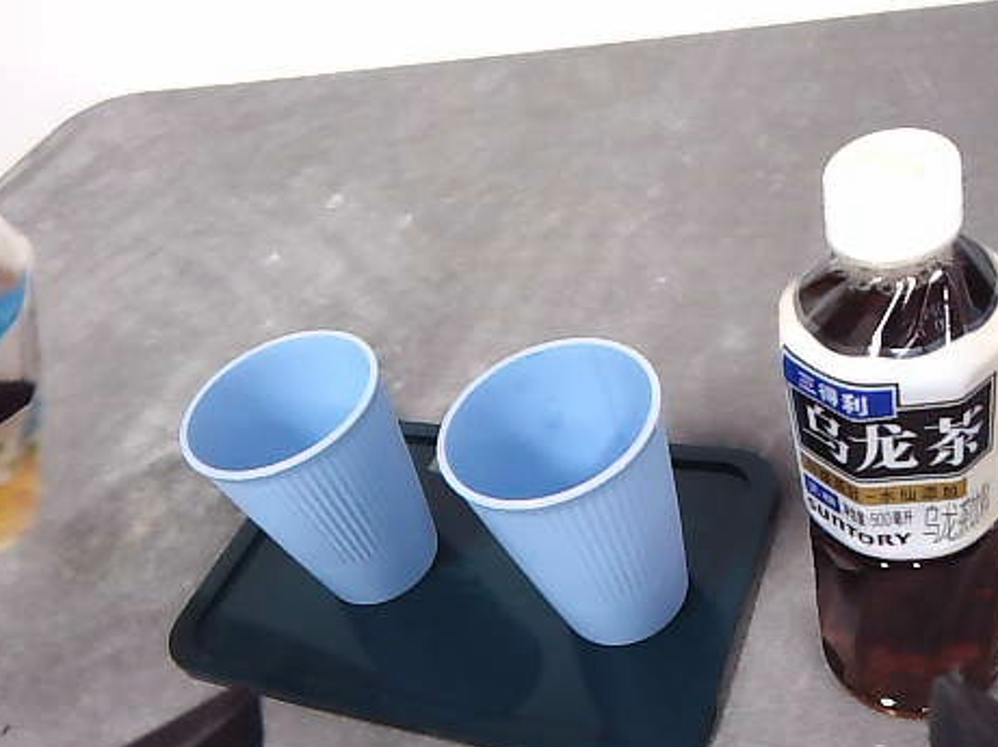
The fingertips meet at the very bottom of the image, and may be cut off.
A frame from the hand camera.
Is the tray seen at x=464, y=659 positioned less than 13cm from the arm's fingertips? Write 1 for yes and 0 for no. 0
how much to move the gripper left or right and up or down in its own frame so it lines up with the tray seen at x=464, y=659 left by 5.7cm and down by 15.2cm
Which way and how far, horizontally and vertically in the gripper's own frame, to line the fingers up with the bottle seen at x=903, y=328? right by 7.2cm and up by 2.1cm
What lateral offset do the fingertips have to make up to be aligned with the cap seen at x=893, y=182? right by 6.6cm
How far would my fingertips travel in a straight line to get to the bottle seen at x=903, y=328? 14.5cm
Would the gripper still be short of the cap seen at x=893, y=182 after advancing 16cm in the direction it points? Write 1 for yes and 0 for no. 0
